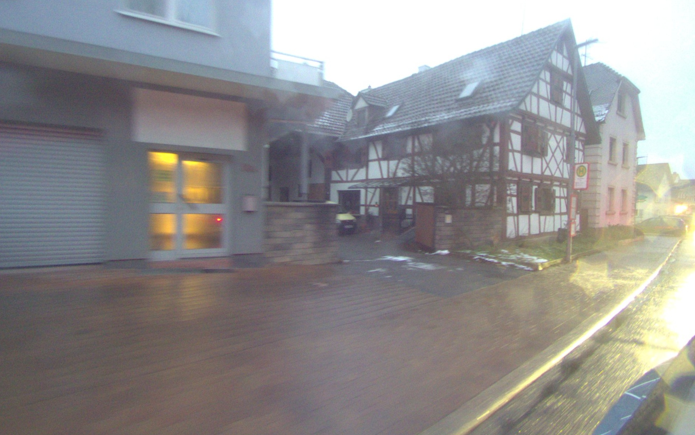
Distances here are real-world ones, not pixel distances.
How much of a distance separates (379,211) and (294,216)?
411 inches

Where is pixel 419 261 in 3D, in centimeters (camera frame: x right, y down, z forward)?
(183, 108, 935)

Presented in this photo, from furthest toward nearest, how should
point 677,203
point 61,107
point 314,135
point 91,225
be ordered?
1. point 677,203
2. point 314,135
3. point 91,225
4. point 61,107

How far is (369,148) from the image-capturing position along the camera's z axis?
18645 millimetres

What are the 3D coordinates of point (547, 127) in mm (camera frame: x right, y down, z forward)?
(8220, -3581, 15059)

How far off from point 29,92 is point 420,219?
426 inches

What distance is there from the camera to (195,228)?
7.07m

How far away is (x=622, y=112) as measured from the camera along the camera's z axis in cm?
2055

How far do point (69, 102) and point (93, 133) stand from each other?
1.97 feet

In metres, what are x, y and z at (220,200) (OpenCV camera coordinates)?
(-2.55, -0.33, 7.30)

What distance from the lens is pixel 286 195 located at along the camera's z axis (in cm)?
2619

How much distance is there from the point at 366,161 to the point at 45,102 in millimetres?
14191

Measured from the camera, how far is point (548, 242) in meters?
13.9

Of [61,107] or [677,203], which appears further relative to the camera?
[677,203]

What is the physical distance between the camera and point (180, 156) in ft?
22.5

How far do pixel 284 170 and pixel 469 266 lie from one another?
18.6 m

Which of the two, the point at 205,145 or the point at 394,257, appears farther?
the point at 394,257

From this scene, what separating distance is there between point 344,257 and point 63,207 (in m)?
5.97

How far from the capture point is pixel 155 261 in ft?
21.7

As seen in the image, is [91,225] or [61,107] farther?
[91,225]

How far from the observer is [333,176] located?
21.0 meters

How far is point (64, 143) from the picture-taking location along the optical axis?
613cm

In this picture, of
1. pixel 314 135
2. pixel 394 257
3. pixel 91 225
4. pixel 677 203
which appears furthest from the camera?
pixel 677 203
